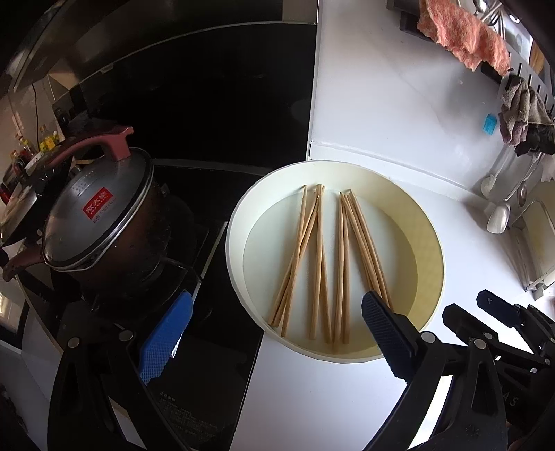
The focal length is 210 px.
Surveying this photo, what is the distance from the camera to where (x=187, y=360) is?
0.225 metres

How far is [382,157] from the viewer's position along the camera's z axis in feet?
1.348

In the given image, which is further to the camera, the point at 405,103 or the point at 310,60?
the point at 405,103

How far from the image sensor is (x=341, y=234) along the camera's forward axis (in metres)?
0.304

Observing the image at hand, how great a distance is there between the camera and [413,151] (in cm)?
37.2

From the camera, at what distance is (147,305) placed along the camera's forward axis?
0.780 ft

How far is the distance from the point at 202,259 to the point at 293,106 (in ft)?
0.916

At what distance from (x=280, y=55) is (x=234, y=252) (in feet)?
0.941

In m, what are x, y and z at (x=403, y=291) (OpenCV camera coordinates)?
(0.178, 0.084, 0.255)

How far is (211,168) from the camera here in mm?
436

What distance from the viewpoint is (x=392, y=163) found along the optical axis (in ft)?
1.327

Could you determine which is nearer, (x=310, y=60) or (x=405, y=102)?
(x=310, y=60)

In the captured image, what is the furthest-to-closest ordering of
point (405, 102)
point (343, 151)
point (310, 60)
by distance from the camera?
point (343, 151), point (405, 102), point (310, 60)

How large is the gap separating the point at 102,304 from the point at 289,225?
30.7 centimetres

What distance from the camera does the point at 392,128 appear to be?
35.0 cm

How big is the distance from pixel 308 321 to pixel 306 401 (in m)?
0.107

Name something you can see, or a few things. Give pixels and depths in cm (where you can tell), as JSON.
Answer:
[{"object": "black stove", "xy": [215, 312], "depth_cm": 26.5}, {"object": "round cream basin", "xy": [428, 243], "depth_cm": 25.8}, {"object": "glass lid", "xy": [101, 215]}]

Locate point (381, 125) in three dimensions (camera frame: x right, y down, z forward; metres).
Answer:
(0.211, -0.215, 0.354)
